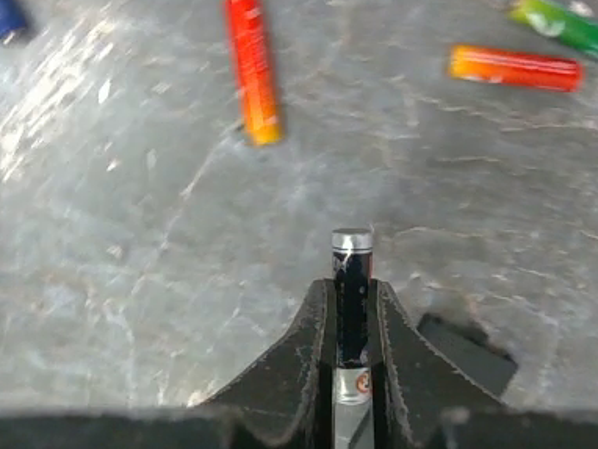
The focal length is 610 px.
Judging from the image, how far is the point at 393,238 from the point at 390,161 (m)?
0.025 m
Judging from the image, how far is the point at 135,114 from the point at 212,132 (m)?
0.023 m
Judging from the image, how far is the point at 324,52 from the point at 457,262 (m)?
0.081 m
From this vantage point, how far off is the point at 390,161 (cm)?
19.4 cm
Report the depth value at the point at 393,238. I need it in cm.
19.8 cm
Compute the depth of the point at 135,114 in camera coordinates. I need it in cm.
18.7 cm
